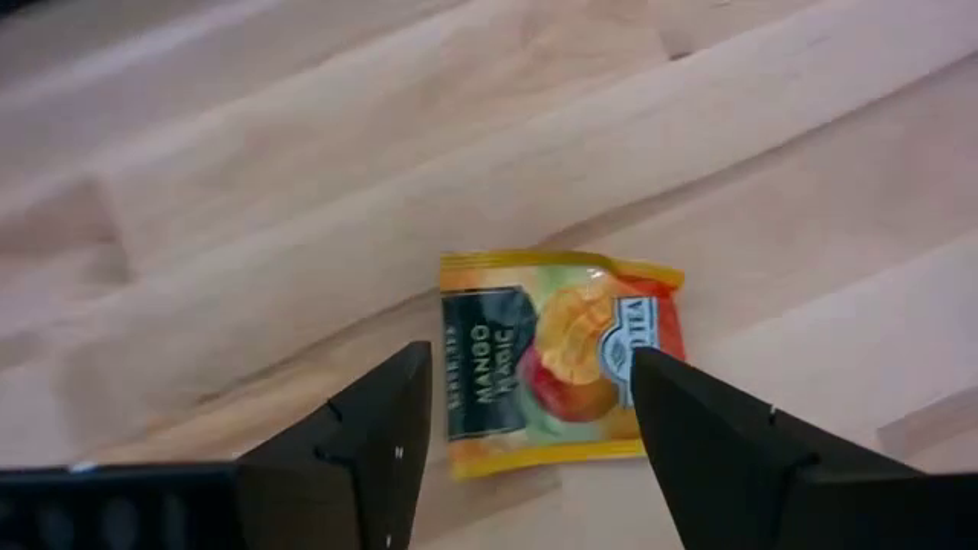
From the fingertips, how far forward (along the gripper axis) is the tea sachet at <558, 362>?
about 1.3 inches

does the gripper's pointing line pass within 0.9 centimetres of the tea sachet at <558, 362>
no

